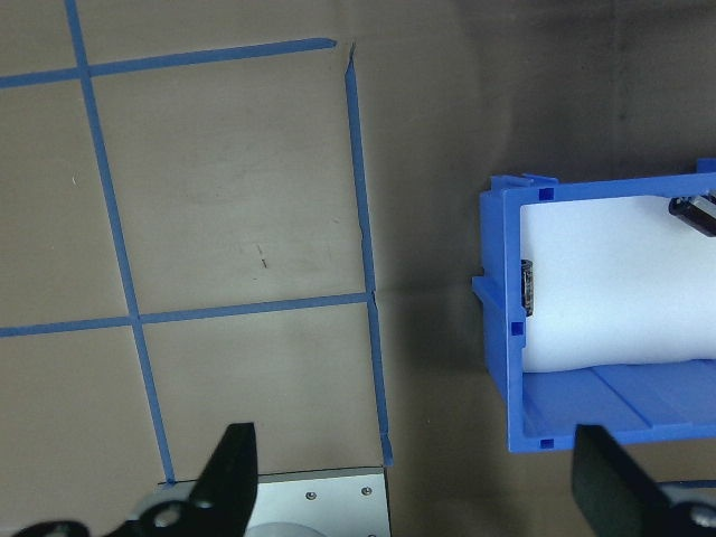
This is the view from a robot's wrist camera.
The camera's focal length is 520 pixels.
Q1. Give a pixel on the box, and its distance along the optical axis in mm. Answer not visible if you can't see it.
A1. (509, 335), 378 millimetres

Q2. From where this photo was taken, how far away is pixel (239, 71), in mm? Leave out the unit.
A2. 468

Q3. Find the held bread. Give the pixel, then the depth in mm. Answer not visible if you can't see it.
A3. not visible

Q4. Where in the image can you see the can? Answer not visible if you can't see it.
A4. not visible

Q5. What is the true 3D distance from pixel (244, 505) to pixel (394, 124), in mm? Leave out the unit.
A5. 400

